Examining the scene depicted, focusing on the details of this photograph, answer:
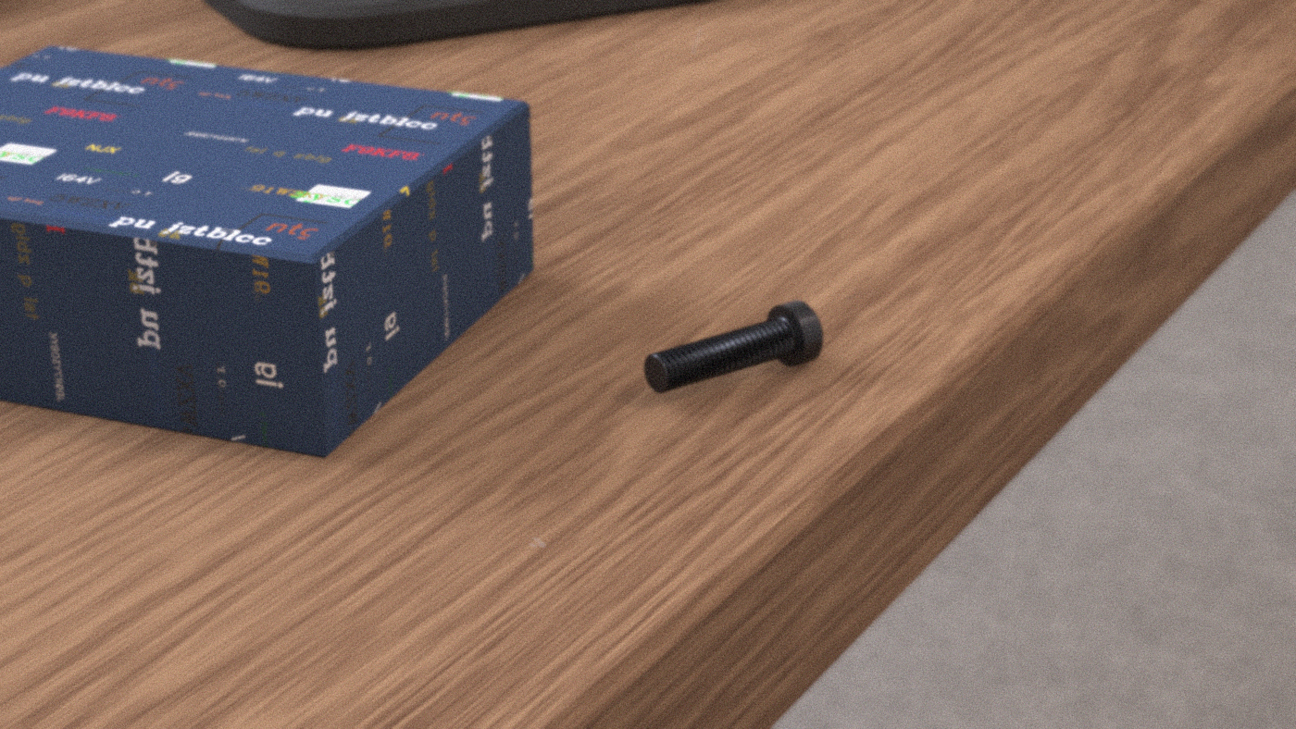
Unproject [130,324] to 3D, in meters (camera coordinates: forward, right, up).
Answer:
(0.301, -0.070, 0.005)

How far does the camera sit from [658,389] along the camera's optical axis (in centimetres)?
31.4

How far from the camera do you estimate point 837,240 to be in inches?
14.72

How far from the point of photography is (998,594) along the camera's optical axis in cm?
152.2

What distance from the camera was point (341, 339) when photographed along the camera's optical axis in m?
0.30

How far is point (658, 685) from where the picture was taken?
259 millimetres

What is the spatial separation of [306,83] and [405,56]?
11.8 cm

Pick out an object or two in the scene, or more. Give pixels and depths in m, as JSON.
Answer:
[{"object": "bolt", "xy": [740, 349], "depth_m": 0.319}]

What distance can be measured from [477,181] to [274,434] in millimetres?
55

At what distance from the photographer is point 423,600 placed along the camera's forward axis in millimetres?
266

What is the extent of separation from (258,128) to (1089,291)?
138 millimetres

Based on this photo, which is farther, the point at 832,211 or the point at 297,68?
the point at 297,68

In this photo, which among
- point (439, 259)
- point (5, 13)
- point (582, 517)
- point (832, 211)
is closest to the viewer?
point (582, 517)

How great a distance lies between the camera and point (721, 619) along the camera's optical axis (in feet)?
0.89

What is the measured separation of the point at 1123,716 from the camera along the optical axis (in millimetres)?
1386

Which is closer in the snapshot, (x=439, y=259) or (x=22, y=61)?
(x=439, y=259)

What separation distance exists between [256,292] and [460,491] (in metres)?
0.04

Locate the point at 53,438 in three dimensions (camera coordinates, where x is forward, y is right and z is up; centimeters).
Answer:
(30.5, -8.1, -1.0)
